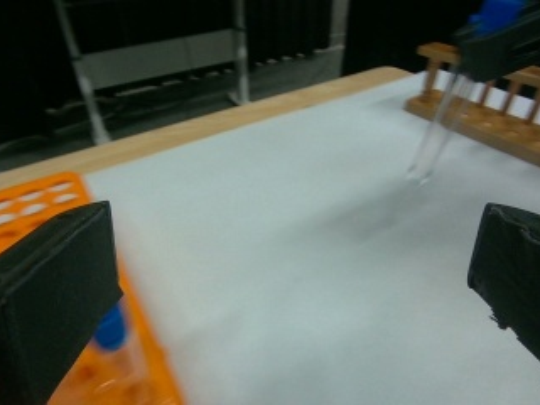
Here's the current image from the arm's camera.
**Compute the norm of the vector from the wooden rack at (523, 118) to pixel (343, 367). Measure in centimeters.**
42.9 cm

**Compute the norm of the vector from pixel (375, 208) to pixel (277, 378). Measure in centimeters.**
18.9 cm

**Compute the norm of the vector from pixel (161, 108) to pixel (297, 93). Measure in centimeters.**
151.7 cm

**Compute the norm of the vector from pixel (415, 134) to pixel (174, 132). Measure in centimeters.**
32.1 cm

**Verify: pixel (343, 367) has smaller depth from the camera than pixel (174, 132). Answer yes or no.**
yes

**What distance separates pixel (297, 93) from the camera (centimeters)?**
61.5 cm

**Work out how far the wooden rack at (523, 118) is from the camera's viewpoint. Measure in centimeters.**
47.8 cm

